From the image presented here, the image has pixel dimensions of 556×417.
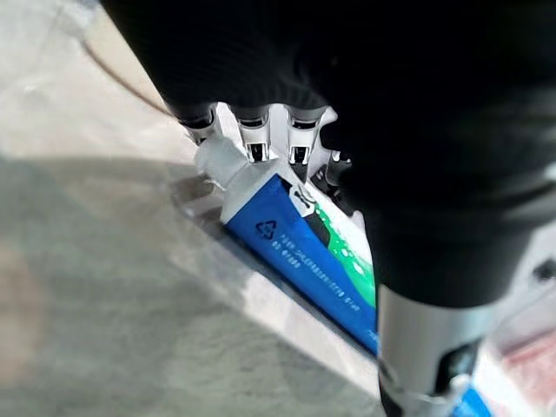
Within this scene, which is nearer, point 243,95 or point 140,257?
point 243,95

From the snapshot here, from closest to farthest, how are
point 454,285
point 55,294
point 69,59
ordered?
point 454,285, point 55,294, point 69,59

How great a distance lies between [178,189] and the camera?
0.431ft

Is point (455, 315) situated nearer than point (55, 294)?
Yes

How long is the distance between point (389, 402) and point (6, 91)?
17.6 cm

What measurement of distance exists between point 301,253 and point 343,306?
43mm

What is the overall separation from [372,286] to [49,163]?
0.158m

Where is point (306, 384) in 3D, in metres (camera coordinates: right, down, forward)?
(0.011, 0.076, 0.131)

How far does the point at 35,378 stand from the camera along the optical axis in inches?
4.18

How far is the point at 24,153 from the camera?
3.74 inches

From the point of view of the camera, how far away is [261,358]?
12.7cm

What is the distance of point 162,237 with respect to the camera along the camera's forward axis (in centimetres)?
11.7

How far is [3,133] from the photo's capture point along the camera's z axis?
9.1cm

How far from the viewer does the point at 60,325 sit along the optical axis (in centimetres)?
11.0

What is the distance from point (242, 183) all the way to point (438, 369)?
10.8cm

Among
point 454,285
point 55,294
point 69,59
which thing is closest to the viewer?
point 454,285

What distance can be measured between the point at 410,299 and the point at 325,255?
3.11 inches

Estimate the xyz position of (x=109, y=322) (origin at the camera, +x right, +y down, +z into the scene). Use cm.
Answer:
(-7.2, 4.0, 11.3)

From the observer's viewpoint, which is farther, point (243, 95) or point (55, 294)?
point (55, 294)

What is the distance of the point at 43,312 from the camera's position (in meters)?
0.109

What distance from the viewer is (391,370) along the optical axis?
8.7 cm

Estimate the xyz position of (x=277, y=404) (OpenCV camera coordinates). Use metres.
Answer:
(-0.003, 0.084, 0.129)

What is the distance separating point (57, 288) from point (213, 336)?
2.57 inches
